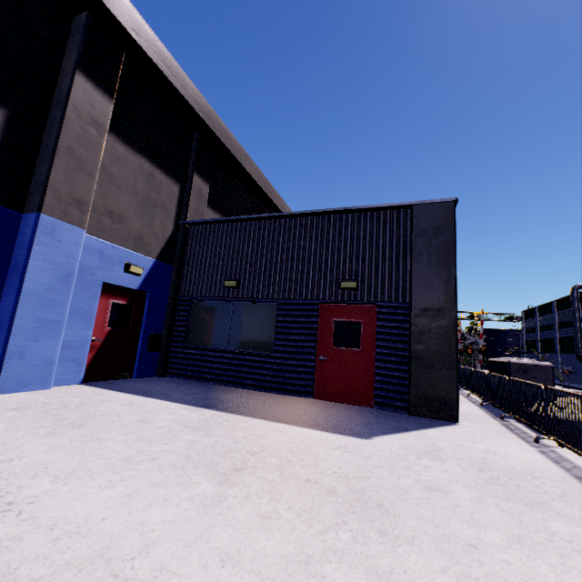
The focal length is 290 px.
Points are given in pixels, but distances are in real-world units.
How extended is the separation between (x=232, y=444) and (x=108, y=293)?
5.84 m

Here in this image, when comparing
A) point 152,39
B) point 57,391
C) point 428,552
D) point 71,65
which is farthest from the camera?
point 152,39

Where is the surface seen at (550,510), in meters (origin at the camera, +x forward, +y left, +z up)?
(2.80, -2.50, -2.12)

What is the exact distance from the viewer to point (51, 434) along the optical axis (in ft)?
12.0

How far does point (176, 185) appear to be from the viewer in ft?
31.8

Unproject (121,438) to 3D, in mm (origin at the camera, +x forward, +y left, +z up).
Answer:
(3701, 2157, -1880)

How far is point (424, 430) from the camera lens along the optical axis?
5.34 meters

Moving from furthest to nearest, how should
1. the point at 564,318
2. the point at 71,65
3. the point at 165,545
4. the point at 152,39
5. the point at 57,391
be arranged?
the point at 564,318
the point at 152,39
the point at 71,65
the point at 57,391
the point at 165,545

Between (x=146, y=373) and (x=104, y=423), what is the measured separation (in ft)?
15.5

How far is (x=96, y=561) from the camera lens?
1.74 metres

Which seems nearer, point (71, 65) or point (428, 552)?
point (428, 552)

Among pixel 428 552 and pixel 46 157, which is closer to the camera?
pixel 428 552

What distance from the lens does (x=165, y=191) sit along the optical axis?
9.21m

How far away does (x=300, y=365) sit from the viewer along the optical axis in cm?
768

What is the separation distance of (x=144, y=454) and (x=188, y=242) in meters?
7.63

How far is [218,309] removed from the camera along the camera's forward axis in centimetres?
905

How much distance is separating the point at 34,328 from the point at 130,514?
17.7ft

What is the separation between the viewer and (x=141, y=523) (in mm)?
2115

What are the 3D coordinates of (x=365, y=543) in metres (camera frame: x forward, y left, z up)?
(2.10, -0.54, -1.82)

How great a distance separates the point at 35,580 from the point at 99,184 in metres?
7.82

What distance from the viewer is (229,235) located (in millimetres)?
9297

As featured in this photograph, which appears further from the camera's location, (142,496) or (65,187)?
(65,187)

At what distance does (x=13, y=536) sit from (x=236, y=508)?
146cm
